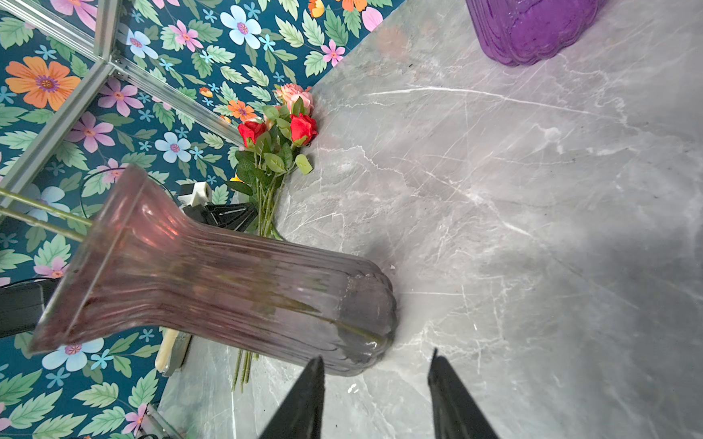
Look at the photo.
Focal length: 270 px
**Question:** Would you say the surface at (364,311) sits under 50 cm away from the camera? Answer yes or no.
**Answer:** Yes.

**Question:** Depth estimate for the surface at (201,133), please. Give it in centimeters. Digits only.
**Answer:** 87.4

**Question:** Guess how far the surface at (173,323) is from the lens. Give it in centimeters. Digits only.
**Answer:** 16.3

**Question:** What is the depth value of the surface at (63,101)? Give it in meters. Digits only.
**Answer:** 0.674

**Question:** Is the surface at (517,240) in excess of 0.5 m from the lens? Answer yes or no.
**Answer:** No.

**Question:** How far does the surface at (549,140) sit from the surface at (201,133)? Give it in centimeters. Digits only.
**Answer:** 93.2

